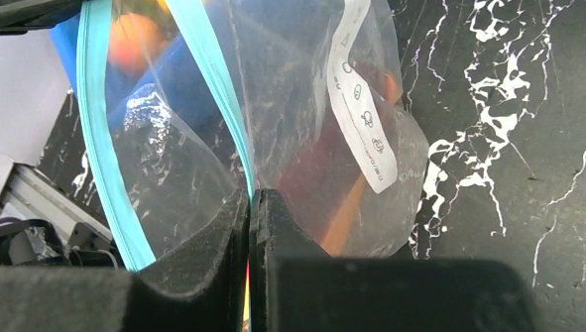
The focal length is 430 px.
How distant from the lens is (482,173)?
0.347 m

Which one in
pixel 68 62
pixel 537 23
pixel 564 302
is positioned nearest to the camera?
pixel 564 302

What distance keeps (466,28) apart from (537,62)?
6.7 centimetres

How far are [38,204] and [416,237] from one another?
0.557 m

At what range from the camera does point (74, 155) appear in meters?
0.618

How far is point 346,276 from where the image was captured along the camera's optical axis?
35 millimetres

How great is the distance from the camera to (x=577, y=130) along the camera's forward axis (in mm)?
322

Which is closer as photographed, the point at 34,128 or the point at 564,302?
the point at 564,302

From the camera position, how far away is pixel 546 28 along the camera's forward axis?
34.7 cm

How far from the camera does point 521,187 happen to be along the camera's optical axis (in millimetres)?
332

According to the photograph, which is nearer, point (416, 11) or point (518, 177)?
point (518, 177)

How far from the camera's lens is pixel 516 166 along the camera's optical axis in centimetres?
33.6

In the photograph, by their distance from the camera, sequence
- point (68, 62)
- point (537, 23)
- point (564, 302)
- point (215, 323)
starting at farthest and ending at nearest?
point (68, 62)
point (537, 23)
point (564, 302)
point (215, 323)

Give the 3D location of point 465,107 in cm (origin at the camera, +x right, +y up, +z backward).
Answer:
(14.4, 4.9, -36.4)

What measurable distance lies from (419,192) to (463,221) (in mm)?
40

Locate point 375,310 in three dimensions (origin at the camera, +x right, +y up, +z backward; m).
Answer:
(0.006, -0.011, -0.033)

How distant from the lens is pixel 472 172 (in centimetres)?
35.1

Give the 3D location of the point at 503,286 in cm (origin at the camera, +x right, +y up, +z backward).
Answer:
(1.6, -0.9, -3.4)

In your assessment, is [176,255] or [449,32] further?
[449,32]

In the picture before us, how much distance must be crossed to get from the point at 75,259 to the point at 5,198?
329 mm

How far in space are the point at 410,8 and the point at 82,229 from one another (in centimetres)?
48.1

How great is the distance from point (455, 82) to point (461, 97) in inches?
0.59

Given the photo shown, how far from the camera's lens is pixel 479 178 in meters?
0.347
